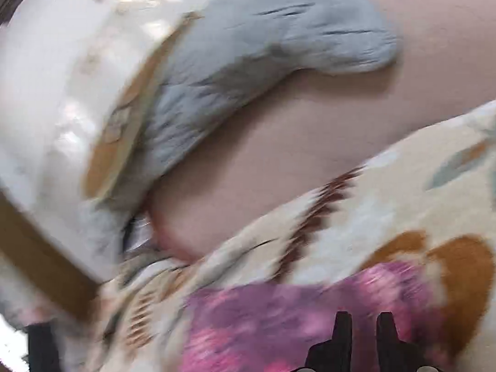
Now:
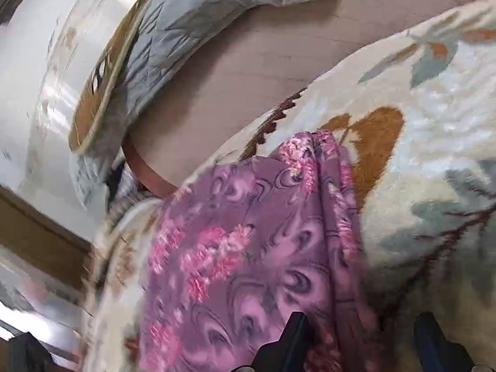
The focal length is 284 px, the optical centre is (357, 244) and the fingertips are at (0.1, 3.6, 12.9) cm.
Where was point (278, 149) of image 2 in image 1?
[355, 277]
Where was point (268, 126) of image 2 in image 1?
[315, 219]
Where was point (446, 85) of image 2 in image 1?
out of view
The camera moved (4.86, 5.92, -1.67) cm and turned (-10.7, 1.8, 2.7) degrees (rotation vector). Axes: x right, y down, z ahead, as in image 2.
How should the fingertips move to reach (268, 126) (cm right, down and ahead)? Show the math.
Match in image 1: (315, 219)
Lens distortion: too large to triangulate
Estimated depth ~ 29.8 cm
Right of the camera ~ -10.3 cm
Down from the camera ~ -13.6 cm
Offset = (right, down, depth) - fingertips = (-10.3, -13.6, 29.8) - (0.1, 3.6, 12.9) = (-10.4, -17.2, 16.9) cm
Between the fingers? no
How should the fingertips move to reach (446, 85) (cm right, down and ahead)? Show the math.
Match in image 1: out of view, so can't triangulate
Estimated depth ~ 17.3 cm
Right of the camera ~ 6.4 cm
Down from the camera ~ -11.4 cm
Offset = (right, down, depth) - fingertips = (6.4, -11.4, 17.3) - (0.1, 3.6, 12.9) = (6.3, -15.0, 4.4) cm
Between the fingers? no
